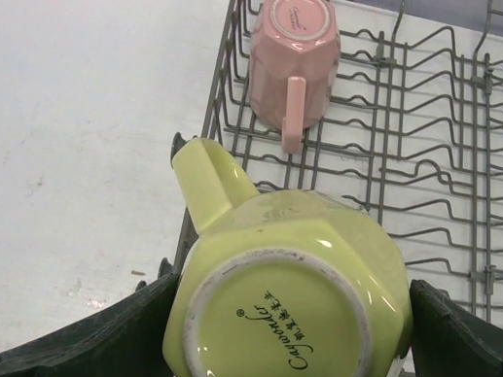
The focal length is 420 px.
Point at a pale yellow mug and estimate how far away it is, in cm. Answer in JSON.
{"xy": [291, 331], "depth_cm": 10.3}
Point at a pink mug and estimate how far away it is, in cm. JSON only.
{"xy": [294, 44], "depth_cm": 32.6}
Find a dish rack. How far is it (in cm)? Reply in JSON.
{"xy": [485, 146], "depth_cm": 46.7}
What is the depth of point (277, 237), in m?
0.102
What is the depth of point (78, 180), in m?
0.392
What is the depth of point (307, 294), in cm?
10.2
